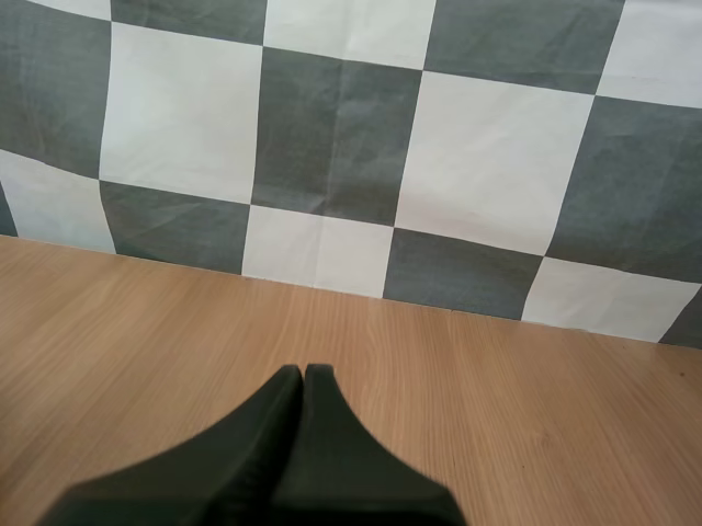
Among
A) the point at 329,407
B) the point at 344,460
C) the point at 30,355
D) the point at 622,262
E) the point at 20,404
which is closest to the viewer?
the point at 344,460

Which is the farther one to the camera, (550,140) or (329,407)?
(550,140)

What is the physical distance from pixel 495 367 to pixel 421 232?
152mm

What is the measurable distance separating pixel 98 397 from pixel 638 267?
0.487 metres

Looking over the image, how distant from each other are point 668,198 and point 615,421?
0.690 feet

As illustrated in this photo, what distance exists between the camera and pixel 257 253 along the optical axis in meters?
0.461

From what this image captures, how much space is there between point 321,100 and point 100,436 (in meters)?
0.336

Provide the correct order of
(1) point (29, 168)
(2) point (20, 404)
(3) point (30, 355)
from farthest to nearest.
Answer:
(1) point (29, 168)
(3) point (30, 355)
(2) point (20, 404)

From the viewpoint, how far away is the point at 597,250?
0.420 metres

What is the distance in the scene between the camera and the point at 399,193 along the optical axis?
435 mm

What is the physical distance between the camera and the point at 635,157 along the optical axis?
0.385m

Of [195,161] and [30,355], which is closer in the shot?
[30,355]

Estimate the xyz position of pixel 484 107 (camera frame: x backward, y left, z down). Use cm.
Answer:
(-39.7, -12.3, -15.0)

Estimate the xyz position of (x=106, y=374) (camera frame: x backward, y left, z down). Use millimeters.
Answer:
(-309, 180, 78)

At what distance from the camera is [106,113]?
0.429 metres

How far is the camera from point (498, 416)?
33.0 centimetres

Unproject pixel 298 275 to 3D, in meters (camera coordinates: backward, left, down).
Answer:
(-0.465, 0.059, 0.009)

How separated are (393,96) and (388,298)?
208 millimetres

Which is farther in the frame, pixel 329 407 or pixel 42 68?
pixel 42 68

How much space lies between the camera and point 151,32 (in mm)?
409

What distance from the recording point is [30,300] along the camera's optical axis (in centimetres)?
36.9

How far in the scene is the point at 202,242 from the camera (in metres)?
0.459

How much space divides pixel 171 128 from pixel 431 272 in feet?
1.012
